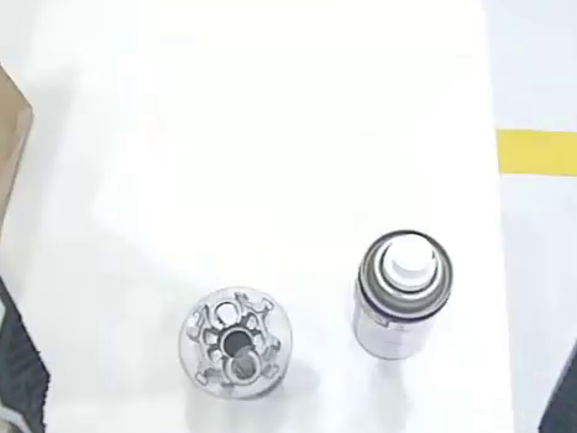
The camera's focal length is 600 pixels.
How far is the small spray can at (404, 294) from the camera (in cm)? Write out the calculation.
True size ≈ 4.3 cm
Opposite edges: (354, 292), (448, 297)
Size in the image = √((448 − 354)² + (297 − 292)²) = 94 px
Depth = focal length × true size / size in the image = 600 × 4.3 / 94 = 27.4 cm
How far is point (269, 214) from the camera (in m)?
0.391
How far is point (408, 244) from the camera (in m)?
0.264
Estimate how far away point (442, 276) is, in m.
0.277
